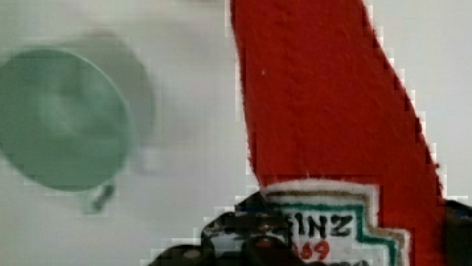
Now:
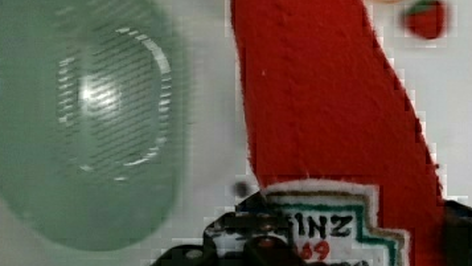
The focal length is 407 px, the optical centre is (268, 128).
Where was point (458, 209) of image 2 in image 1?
on the gripper
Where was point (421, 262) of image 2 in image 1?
moved
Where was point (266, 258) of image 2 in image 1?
on the gripper
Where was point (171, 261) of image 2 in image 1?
on the gripper
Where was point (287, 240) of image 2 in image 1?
on the gripper
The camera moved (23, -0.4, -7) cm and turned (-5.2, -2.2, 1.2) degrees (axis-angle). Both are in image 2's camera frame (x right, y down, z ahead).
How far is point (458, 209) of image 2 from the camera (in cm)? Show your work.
In image 1: it moves with the camera, so can't triangulate
Depth by eye: about 14.1 cm
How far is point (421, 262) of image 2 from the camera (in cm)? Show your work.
In image 1: it moved, so can't triangulate
Depth by eye: about 13.4 cm
